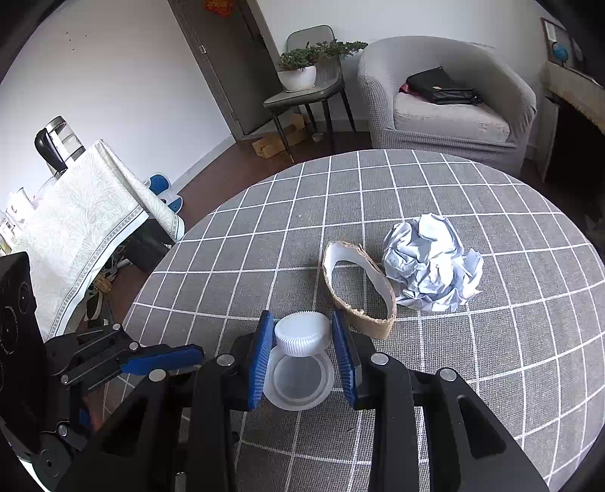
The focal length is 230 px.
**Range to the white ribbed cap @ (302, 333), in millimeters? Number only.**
109

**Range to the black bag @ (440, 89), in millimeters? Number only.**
649

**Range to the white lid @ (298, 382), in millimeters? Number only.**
114

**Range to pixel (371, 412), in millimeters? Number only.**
94

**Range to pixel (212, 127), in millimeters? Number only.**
1855

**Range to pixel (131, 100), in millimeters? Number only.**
1120

